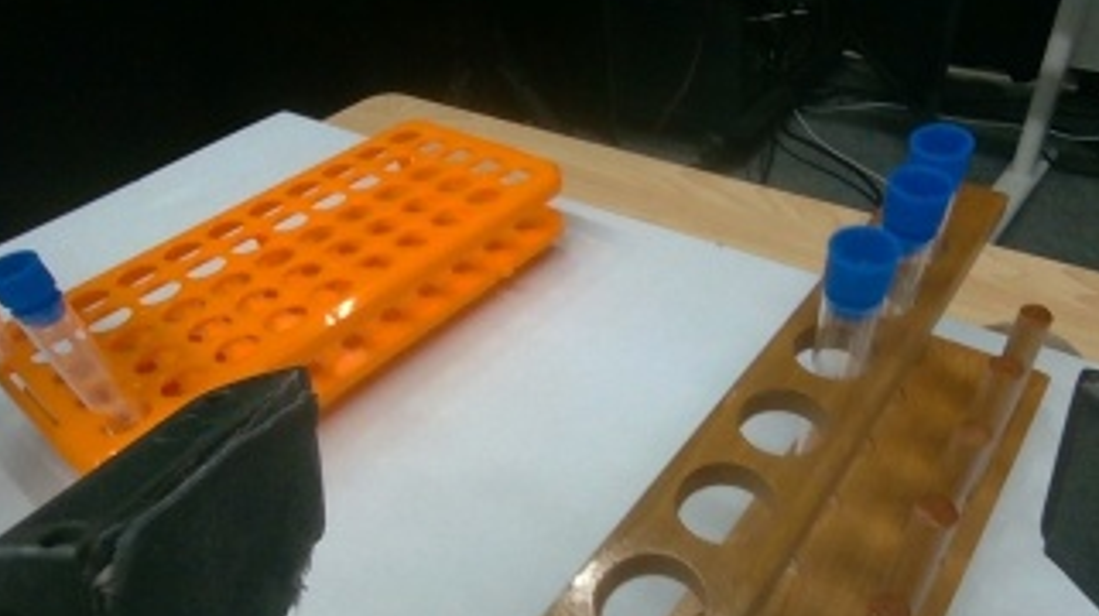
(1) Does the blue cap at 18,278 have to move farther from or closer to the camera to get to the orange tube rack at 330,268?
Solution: farther
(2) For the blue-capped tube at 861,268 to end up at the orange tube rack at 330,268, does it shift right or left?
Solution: left
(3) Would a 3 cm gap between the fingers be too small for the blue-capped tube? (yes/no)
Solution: No
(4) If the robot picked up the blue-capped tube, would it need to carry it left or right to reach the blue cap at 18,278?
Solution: left
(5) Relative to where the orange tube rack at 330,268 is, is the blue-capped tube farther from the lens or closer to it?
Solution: closer
